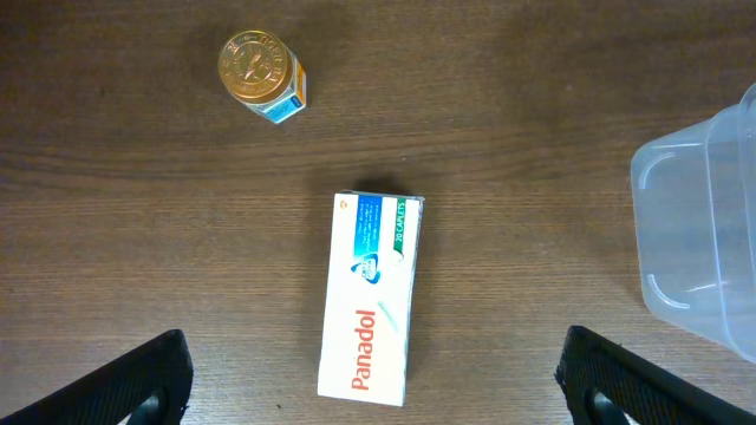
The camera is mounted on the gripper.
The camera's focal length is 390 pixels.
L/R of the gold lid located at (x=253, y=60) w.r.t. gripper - Left.
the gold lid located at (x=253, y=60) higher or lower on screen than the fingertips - Higher.
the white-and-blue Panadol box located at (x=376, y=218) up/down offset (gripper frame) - Down by 1.1 inches.
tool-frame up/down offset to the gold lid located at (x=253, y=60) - Up by 2.2 inches.
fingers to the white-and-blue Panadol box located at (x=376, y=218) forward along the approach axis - 5.0 inches.
